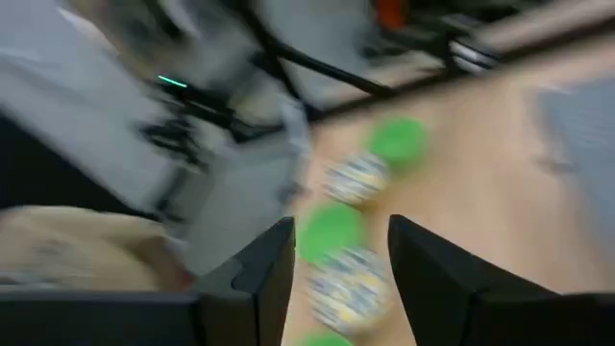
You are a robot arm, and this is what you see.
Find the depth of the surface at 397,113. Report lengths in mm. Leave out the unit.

773

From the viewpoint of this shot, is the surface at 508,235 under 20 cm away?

No

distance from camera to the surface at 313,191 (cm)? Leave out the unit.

72.1

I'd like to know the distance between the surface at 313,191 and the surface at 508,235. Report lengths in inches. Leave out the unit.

15.7

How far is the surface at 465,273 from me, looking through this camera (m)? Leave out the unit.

0.065

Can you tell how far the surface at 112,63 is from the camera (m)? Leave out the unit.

2.487

